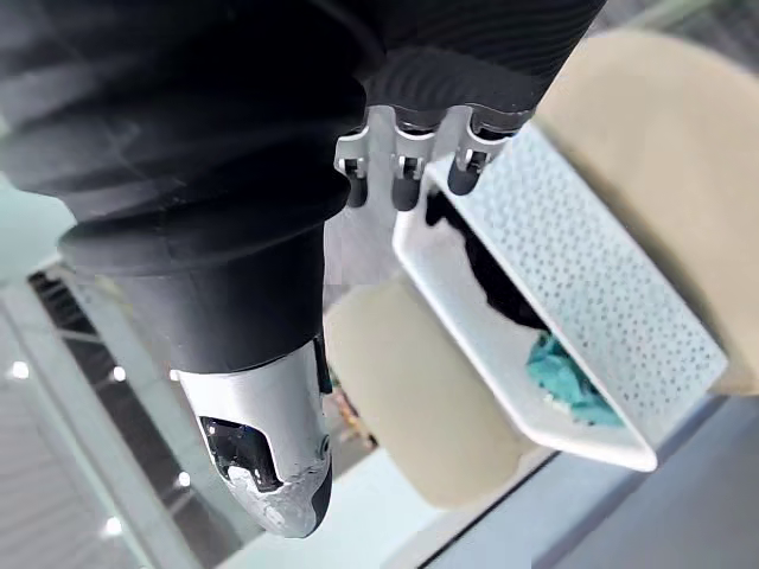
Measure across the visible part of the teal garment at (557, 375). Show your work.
Real span ≈ 12.9 cm
Edges: (534, 346), (596, 424)
Span in the image = √((596 − 534)² + (424 − 346)²) = 100 px
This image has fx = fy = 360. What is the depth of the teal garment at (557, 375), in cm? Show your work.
Depth = focal length × real span / span in the image = 360 × 12.9 / 100 = 46.4 cm
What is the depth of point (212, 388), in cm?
6.9
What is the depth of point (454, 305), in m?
0.588
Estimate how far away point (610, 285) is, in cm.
35.2
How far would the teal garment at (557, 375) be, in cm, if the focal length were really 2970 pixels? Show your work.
Depth = focal length × real span / span in the image = 2970 × 12.9 / 100 = 383.1 cm
